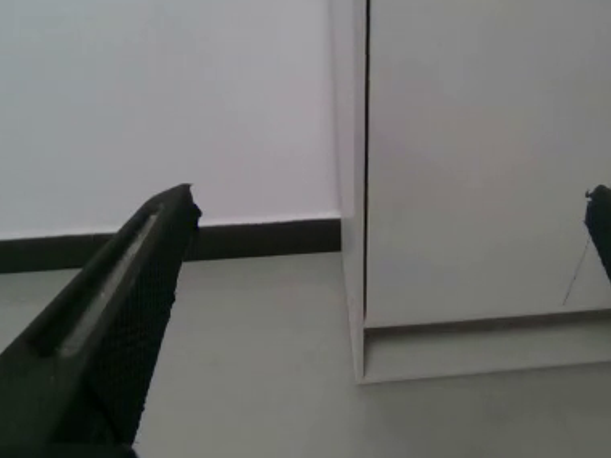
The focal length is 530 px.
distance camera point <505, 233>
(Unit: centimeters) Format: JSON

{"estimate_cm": 51}

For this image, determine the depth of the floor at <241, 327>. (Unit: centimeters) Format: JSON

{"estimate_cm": 77}

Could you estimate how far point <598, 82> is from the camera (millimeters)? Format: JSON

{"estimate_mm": 400}

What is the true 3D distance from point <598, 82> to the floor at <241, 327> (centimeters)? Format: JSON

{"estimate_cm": 55}

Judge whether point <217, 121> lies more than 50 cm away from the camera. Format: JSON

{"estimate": true}

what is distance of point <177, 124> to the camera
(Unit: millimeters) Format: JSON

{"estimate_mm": 703}

